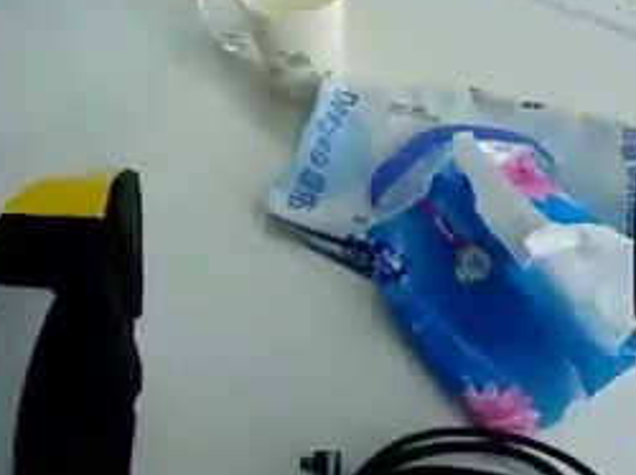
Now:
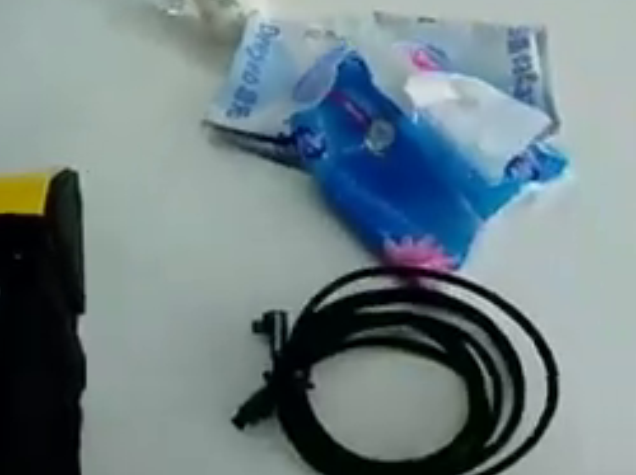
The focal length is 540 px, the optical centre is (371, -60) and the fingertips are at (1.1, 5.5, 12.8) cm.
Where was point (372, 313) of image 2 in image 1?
[443, 466]
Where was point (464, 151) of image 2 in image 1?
[579, 311]
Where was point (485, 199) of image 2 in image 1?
[595, 367]
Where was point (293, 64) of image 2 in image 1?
[371, 143]
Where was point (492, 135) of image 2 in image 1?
[612, 294]
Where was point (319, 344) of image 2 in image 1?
out of view
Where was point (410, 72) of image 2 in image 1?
[519, 198]
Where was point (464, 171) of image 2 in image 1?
[576, 333]
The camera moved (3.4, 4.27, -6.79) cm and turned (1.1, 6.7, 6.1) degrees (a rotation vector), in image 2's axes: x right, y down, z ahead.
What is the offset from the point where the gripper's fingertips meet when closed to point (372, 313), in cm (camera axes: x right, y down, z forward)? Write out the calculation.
Same point in image 1: (443, 466)
Lens distortion: too large to triangulate
Depth by eye ≈ 21.0 cm
Right of the camera ≈ 0.1 cm
Down from the camera ≈ 17.6 cm
Offset = (right, down, depth) − fingertips = (0.1, 17.6, 21.0) − (1.1, 5.5, 12.8) = (-1.0, 12.1, 8.2) cm
Would closing now pinch that exact spot? no
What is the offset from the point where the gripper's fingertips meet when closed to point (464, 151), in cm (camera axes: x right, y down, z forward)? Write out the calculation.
Same point in image 1: (579, 311)
Lens distortion: too large to triangulate
Depth by eye ≈ 23.8 cm
Right of the camera ≈ 4.4 cm
Down from the camera ≈ 9.9 cm
Offset = (right, down, depth) − fingertips = (4.4, 9.9, 23.8) − (1.1, 5.5, 12.8) = (3.3, 4.4, 11.0) cm
Would closing now pinch that exact spot? no
